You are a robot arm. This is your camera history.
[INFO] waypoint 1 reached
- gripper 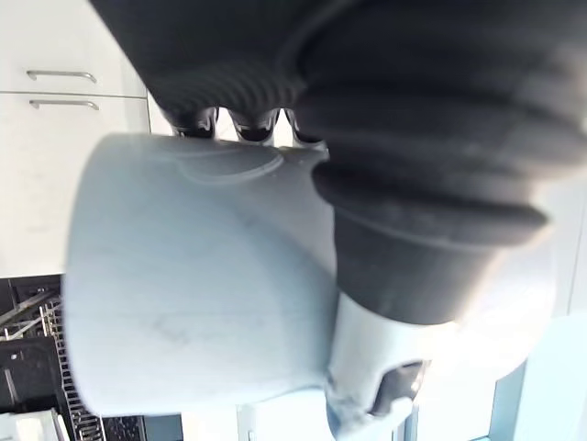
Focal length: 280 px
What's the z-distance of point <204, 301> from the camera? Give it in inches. The distance from the camera to point <204, 301> is 3.1 inches.
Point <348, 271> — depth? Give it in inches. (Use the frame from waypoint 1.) The distance from the camera to point <348, 271> is 2.6 inches.
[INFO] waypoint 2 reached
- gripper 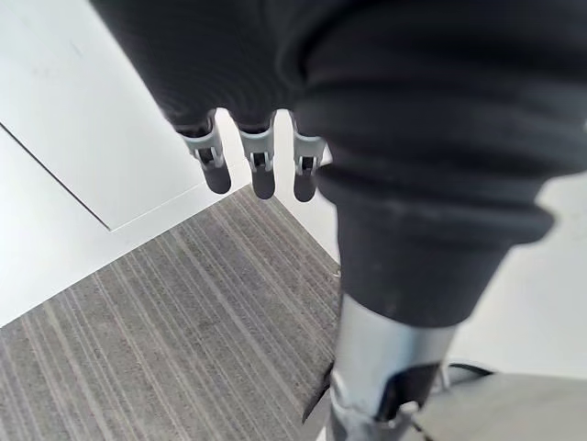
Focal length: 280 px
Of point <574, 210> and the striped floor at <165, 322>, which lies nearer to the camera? Of point <574, 210> and the striped floor at <165, 322>, the camera is closer to point <574, 210>.
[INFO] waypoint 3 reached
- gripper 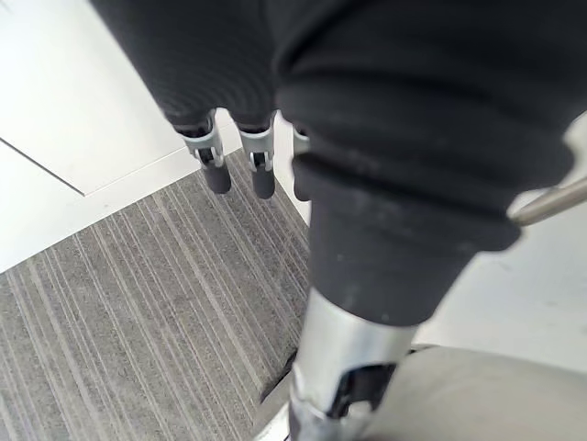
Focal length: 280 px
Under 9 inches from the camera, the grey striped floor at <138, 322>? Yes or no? No
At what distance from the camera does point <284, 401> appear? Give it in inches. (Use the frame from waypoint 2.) Point <284, 401> appears at a camera distance of 21.3 inches.
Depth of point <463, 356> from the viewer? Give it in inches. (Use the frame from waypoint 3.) The camera is separated from point <463, 356> by 6.1 inches.
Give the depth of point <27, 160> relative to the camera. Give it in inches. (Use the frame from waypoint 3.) The distance from the camera to point <27, 160> is 17.2 inches.
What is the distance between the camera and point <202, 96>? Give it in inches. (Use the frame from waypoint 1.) From where the picture was taken, point <202, 96> is about 2.9 inches away.
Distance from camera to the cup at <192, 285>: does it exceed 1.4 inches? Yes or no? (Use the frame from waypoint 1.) Yes
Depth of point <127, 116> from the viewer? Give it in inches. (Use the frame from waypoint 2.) The camera sees point <127, 116> at a depth of 17.8 inches.
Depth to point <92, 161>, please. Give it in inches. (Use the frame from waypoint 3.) The distance between the lens and point <92, 161> is 19.9 inches.
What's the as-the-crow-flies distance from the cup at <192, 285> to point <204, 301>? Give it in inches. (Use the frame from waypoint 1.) The distance separating the cup at <192, 285> and point <204, 301> is roughly 0.2 inches.
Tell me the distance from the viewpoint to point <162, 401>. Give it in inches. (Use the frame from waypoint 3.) The depth at point <162, 401> is 21.4 inches.
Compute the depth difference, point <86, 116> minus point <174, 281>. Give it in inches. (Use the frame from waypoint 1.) Seen from the camera, point <86, 116> lies further off than point <174, 281> by about 22.6 inches.
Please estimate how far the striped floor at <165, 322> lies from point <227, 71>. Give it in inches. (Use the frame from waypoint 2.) The distance separating the striped floor at <165, 322> and point <227, 71> is roughly 24.9 inches.
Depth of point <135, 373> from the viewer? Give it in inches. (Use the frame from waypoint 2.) Judging by eye, point <135, 373> is 21.5 inches from the camera.
